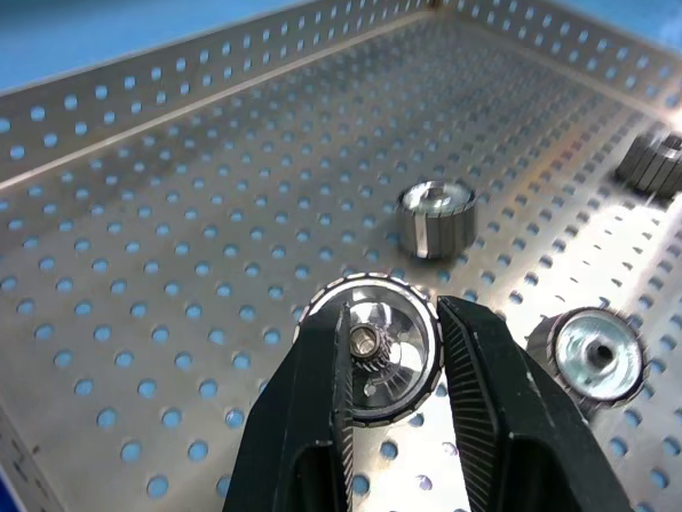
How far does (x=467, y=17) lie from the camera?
395 millimetres

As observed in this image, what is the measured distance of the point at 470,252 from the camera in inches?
9.03

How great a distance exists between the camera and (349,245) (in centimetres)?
22.3

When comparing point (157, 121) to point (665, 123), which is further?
point (665, 123)

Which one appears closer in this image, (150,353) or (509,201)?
(150,353)

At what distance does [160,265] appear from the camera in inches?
8.06

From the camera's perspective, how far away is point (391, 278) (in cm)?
11.0

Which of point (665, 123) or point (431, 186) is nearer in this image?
point (431, 186)

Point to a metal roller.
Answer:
(372, 354)

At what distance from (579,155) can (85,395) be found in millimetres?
308

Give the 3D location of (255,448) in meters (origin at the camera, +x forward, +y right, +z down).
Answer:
(0.064, -0.012, 0.027)

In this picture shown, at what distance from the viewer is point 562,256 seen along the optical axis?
0.771 ft

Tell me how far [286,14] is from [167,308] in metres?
0.218

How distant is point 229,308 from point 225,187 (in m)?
0.074

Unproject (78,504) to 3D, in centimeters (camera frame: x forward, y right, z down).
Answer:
(14.5, -8.4, 8.0)

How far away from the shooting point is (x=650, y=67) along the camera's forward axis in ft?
1.095

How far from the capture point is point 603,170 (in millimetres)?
286

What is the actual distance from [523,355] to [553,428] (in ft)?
0.047
